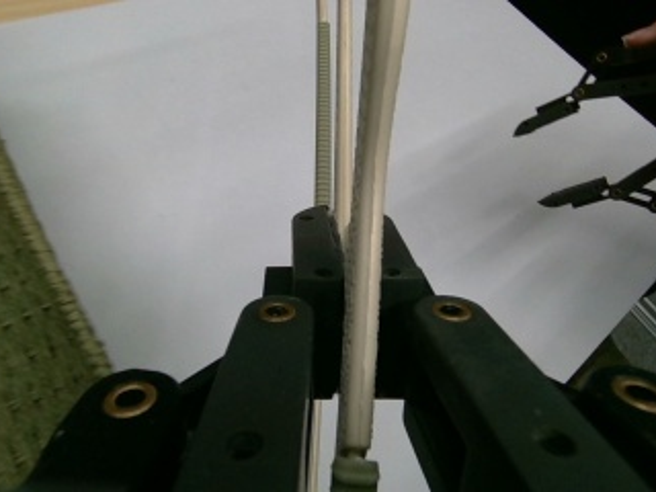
Q1. In terms of distance from the camera, by what margin does pixel (x=197, y=288) exceed pixel (x=275, y=355), in mm? Digits only.
A1. 232

Q2. In terms of distance from the camera, by what margin does pixel (x=181, y=35) exceed pixel (x=11, y=324), in mm? Digits only.
A2. 163

Q3. In terms of distance from the camera, by what margin does pixel (x=1, y=380) exceed pixel (x=490, y=351), in mm? Digits only.
A3. 162

Q4. Compute the norm of the vector from pixel (x=275, y=355) to pixel (x=197, y=288). Answer in mm. Digits only.
A4. 246

Q5. Please estimate how far pixel (x=283, y=355) lies from pixel (x=11, y=324). Answer in mm. Digits only.
A5. 252

Q6. how far away is pixel (x=283, y=355) from the camera in this shot
Answer in mm. Digits only.
A6. 66

Q7. Compute the norm of the vector from pixel (x=181, y=35) to pixel (x=490, y=351). Answer in mm. Digits only.
A7. 432

